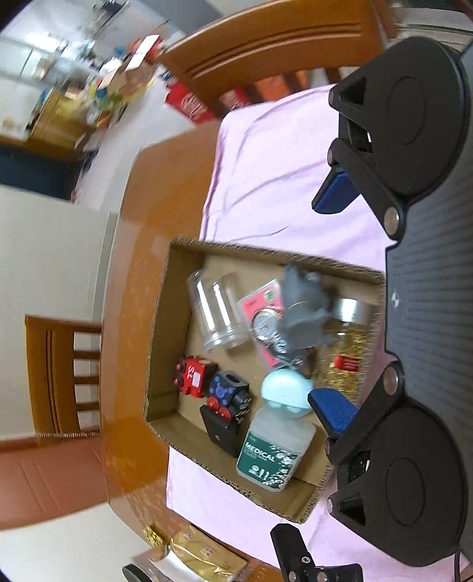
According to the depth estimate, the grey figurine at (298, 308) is 8 inches from the camera.
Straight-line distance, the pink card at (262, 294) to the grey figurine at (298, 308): 3 inches.
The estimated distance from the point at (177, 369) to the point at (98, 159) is 120 inches.
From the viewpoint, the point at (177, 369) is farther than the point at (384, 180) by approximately 11 inches.
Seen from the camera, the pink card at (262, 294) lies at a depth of 11 inches.
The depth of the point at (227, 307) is 12 inches.
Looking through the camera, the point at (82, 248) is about 68 inches away.
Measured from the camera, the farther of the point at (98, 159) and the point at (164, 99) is the point at (98, 159).
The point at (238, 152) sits 14 inches from the camera.
